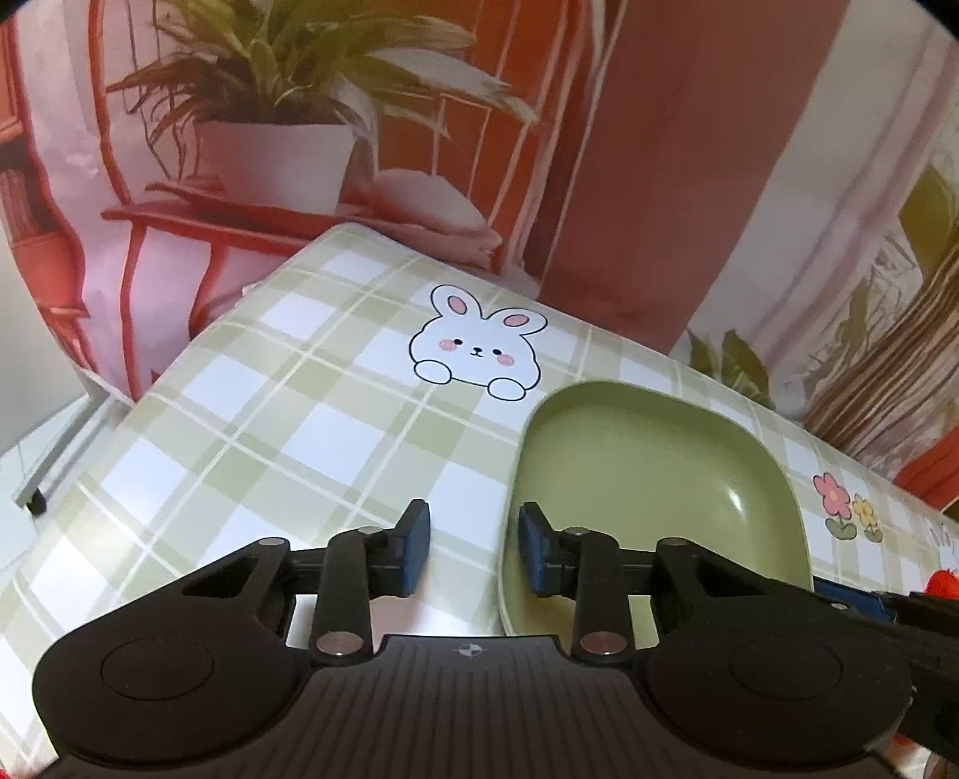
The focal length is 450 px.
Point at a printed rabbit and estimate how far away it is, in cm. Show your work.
Position in the image: (476, 347)
Endpoints: (420, 328), (541, 367)
Apparent size = √((541 - 420)² + (367 - 328)²) = 127 px
Real size ≈ 6.9 cm
Distance = focal length · real size / apparent size = 450 · 6.9 / 127 = 24.4 cm
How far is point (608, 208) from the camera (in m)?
0.253
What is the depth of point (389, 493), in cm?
17.7
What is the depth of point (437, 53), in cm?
19.5
